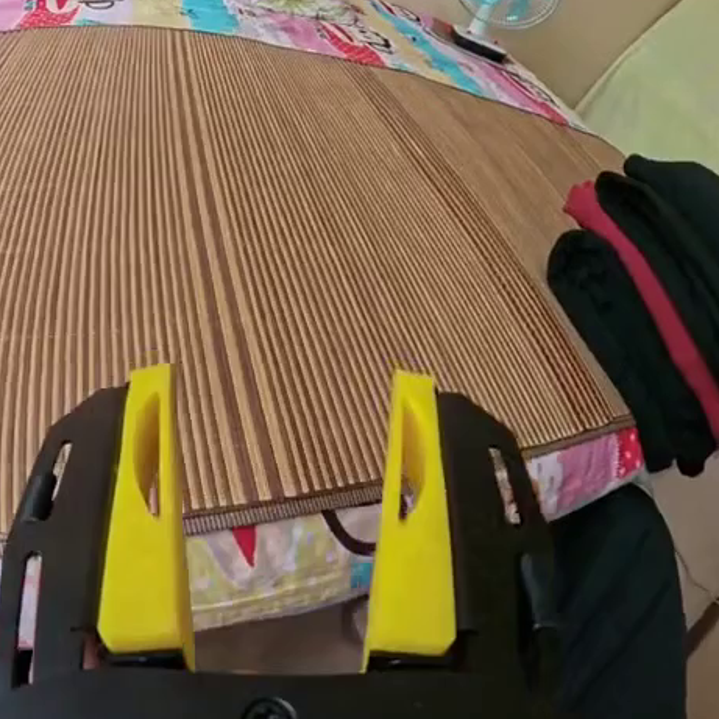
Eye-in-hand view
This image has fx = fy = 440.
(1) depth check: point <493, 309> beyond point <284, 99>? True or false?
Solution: false
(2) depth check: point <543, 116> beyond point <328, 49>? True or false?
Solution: true
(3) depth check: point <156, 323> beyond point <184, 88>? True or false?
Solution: false
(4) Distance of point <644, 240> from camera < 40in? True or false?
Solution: true
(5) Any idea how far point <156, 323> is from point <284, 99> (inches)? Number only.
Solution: 20.7
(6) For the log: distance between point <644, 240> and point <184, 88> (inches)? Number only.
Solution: 27.8
